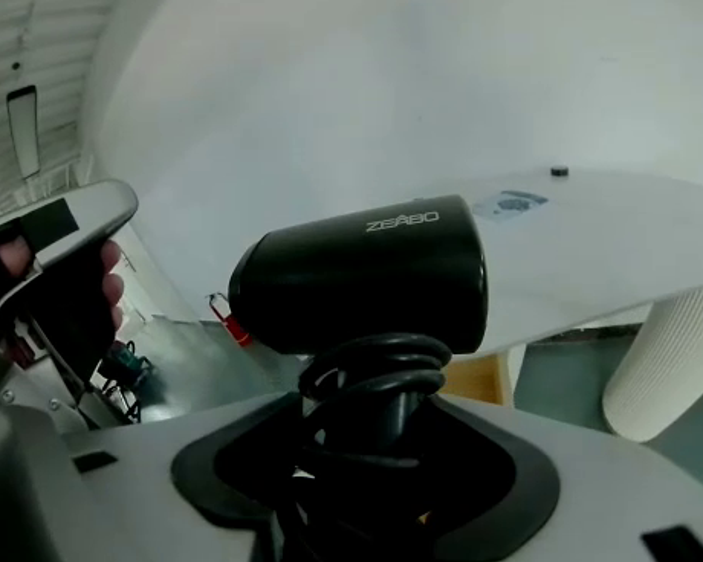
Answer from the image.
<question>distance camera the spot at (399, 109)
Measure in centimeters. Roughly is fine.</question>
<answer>57</answer>
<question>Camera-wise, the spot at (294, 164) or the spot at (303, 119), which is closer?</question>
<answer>spot at (303, 119)</answer>
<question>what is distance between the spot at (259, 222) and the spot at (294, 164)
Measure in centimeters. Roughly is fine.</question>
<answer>37</answer>
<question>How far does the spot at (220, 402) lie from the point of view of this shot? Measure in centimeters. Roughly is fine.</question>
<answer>134</answer>
